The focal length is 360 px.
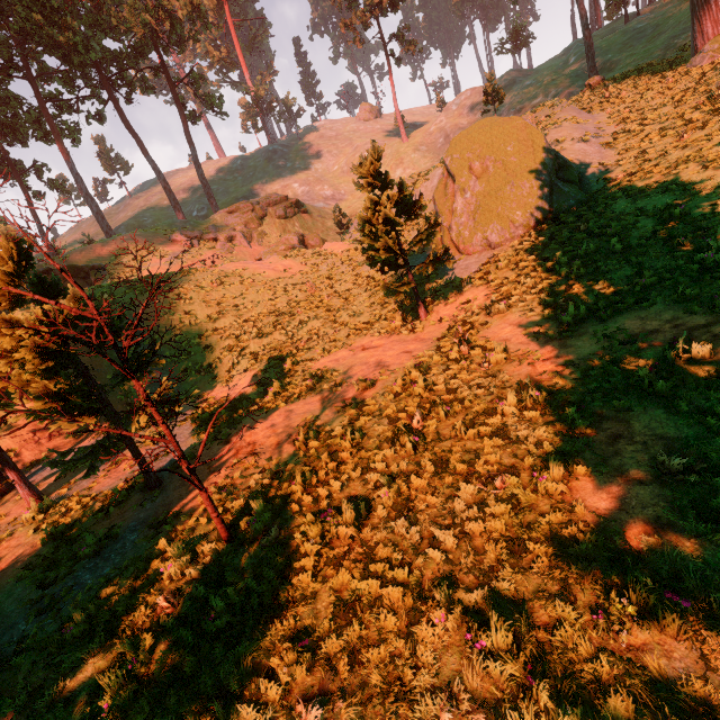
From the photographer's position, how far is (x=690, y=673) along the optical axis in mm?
3219

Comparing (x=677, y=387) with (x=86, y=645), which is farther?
(x=677, y=387)

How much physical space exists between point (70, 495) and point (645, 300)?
1607 centimetres

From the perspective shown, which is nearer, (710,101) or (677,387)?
(677,387)

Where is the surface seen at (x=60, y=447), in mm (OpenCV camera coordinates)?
(-12720, 3699, 15273)

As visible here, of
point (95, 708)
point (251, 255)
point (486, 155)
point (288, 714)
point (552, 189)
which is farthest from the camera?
point (251, 255)

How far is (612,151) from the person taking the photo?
15.6 meters

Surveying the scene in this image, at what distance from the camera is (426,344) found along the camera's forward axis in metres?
11.8

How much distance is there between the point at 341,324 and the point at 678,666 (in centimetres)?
1426

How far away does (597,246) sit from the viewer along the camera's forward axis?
11164 millimetres

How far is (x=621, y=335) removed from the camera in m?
7.66

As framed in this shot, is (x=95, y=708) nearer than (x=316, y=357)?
Yes

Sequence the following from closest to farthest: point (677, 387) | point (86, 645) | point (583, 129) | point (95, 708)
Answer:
point (95, 708) → point (86, 645) → point (677, 387) → point (583, 129)

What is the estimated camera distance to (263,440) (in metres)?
9.35

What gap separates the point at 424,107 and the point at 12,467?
8740 centimetres

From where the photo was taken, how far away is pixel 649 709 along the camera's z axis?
3.10 metres

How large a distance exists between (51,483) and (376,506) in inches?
489

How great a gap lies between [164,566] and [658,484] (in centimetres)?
727

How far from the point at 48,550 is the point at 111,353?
468 inches

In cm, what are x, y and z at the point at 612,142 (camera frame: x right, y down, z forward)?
(1136, -979, 1619)

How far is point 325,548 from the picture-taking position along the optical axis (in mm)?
5535

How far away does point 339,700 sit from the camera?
3.73m

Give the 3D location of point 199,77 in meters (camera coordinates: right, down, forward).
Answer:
(-19.68, -34.73, 44.19)
